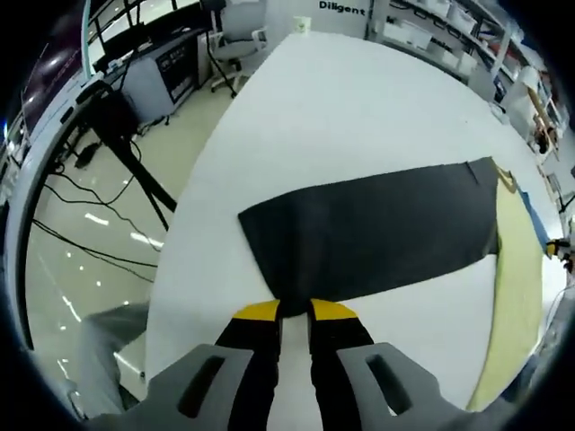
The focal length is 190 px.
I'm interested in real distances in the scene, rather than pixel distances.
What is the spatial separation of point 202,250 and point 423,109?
41.7 centimetres

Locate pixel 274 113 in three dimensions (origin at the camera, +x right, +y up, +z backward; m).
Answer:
(-0.022, 0.130, -0.219)

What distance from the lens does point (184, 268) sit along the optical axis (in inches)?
5.38

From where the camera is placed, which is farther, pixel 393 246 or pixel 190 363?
pixel 393 246

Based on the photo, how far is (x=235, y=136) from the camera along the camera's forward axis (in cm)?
20.0

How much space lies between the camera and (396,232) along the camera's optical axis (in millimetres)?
153

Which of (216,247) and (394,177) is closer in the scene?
(216,247)

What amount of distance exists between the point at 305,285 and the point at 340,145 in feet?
0.489

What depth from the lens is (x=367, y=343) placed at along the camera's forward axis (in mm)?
63

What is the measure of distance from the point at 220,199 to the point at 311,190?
0.082 m

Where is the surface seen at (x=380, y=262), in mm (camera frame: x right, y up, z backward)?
(73, -39, -142)

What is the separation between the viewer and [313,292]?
0.131 meters

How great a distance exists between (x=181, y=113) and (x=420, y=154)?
1.984 metres

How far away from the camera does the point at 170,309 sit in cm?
12.1

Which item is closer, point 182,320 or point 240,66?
point 182,320

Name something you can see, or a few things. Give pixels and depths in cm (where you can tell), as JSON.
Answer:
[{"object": "garment", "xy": [518, 269]}, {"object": "white worktop", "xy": [341, 117], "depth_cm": 22.0}]

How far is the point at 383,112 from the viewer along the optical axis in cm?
23.3

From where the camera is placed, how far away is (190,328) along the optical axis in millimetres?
116
